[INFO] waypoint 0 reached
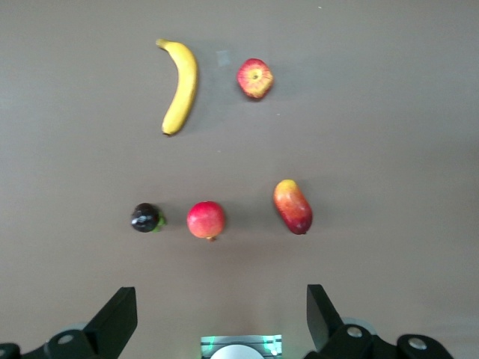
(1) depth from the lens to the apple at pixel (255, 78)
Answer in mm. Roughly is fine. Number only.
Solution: 547
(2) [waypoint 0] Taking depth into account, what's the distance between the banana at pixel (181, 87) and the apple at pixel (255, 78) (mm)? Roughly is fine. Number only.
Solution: 147
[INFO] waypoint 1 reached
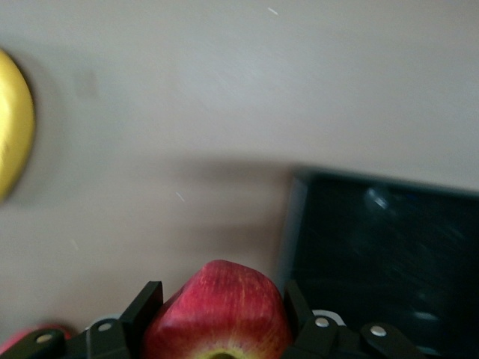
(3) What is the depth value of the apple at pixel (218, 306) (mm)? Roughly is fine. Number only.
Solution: 119
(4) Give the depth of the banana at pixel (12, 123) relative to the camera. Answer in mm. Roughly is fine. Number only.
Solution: 294
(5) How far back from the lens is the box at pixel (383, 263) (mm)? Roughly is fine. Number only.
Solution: 352
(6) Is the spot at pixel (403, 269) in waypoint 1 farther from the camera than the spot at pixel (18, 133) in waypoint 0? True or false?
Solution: false
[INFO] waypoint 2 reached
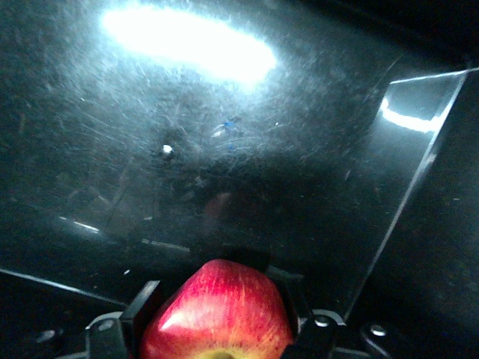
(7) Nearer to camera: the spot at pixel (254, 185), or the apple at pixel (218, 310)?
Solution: apple at pixel (218, 310)
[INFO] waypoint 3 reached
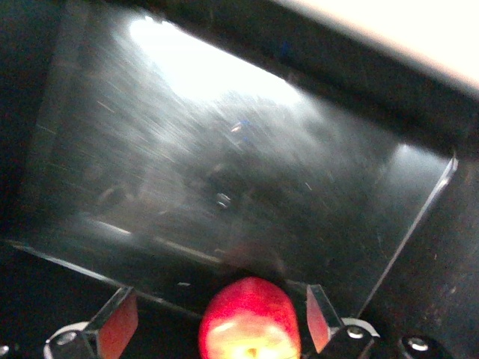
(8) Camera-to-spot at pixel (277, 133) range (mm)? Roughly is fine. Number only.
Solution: 216
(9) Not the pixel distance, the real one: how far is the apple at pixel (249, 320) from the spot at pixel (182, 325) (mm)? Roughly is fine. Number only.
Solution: 74
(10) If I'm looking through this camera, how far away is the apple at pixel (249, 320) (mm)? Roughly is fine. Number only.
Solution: 210
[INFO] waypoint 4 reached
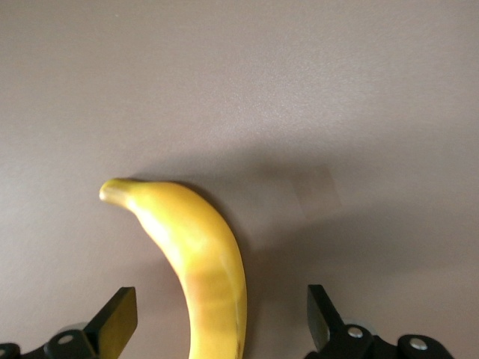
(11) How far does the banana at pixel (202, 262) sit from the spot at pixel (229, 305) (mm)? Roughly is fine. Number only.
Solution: 29
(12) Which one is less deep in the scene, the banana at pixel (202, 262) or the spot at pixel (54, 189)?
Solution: banana at pixel (202, 262)
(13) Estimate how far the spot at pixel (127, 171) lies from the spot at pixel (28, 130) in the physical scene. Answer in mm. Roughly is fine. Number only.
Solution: 76
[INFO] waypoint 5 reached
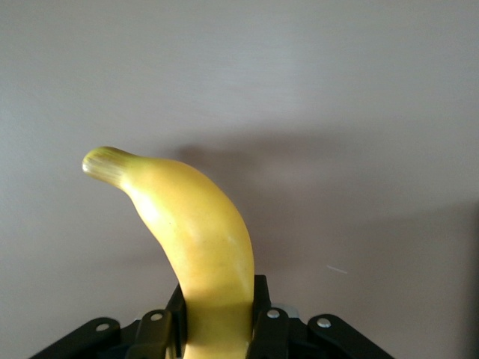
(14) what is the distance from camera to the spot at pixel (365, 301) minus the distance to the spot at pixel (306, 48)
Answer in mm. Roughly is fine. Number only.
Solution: 47
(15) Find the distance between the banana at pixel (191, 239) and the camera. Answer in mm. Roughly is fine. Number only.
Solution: 125
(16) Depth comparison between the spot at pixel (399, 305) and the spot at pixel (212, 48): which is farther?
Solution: spot at pixel (399, 305)
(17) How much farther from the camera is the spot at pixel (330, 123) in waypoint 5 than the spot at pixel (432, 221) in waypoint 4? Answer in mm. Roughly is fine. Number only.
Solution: 55
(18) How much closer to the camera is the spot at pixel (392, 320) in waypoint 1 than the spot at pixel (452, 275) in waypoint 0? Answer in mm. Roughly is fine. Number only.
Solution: 294
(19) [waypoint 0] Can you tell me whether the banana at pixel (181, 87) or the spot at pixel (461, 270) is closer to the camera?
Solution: banana at pixel (181, 87)
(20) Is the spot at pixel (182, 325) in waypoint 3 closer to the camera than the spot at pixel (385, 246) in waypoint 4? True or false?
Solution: false
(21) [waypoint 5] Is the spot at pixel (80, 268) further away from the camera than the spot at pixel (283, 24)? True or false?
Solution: true
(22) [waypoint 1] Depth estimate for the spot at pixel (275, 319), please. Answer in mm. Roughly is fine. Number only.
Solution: 123
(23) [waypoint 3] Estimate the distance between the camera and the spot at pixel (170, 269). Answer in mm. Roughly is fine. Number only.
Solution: 247
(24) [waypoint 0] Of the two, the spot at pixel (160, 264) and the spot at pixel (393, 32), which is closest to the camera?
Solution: spot at pixel (393, 32)
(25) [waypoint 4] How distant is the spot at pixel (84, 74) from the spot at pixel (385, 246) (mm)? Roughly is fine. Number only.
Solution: 219
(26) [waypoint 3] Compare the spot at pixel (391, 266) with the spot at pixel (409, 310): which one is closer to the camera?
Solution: spot at pixel (409, 310)
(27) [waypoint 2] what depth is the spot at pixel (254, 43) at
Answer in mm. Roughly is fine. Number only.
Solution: 157
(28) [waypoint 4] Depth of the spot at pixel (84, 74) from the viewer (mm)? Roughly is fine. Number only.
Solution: 186
